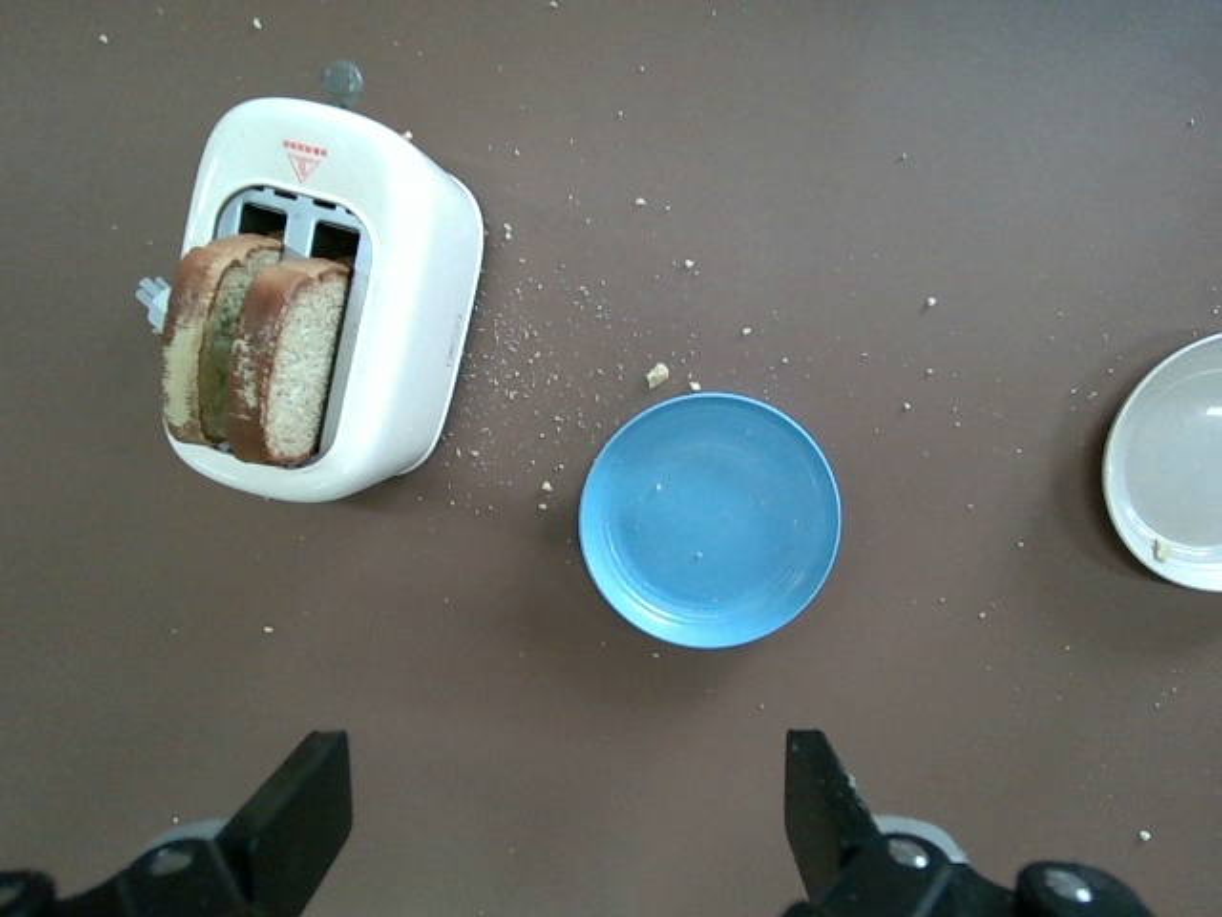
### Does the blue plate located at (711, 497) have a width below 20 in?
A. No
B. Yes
B.

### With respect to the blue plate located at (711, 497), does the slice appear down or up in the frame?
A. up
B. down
A.

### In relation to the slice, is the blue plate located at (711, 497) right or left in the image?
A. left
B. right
B.

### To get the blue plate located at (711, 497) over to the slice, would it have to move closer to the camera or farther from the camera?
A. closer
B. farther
A.

